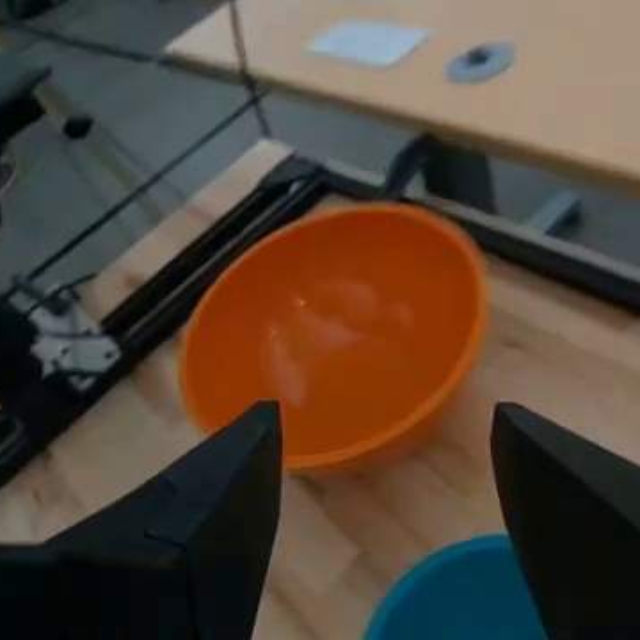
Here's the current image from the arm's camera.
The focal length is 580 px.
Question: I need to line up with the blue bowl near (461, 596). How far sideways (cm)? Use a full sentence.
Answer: To line the gripper up with the blue bowl near (461, 596), it needs to move 5.5 cm right.

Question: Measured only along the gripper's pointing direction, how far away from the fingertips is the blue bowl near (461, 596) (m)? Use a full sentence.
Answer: The gripper's remaining advance to be level with the blue bowl near (461, 596) is 0.136 m.

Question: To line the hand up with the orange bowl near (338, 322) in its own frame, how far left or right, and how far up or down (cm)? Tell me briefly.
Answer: Move 0.8 cm left and 11.2 cm down.

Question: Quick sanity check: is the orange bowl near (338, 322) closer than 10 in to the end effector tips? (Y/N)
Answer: N.

